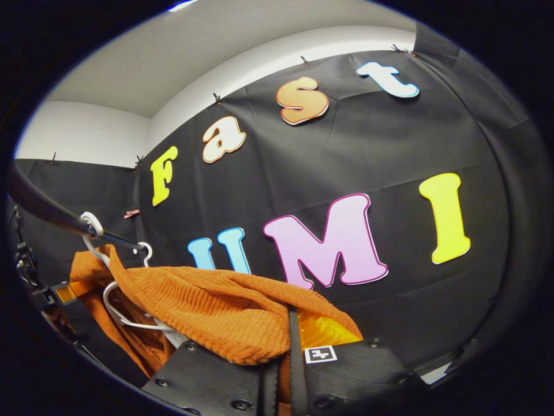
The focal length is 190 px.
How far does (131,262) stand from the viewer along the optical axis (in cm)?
79.0

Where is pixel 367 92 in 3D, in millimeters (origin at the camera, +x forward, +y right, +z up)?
(467, 315, 465)

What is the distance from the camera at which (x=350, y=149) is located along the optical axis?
1.611 ft

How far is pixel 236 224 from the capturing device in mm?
634

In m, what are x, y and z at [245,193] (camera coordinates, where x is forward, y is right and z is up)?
(0.629, -0.109, 0.056)

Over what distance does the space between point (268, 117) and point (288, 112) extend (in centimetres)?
8.0

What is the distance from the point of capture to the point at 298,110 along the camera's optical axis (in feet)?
1.87

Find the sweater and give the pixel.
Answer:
(210, 306)

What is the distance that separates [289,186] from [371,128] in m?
0.34

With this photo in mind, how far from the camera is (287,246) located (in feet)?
1.80

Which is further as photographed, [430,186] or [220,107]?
[220,107]

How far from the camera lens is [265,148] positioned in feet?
2.00

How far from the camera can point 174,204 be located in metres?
0.79

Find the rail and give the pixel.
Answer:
(48,211)

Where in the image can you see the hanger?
(133,325)

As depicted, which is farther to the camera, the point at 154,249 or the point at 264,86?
the point at 154,249

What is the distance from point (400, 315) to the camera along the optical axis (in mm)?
373

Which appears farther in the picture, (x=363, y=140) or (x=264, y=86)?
(x=264, y=86)

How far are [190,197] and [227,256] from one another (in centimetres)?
34.3

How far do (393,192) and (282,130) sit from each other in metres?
0.42
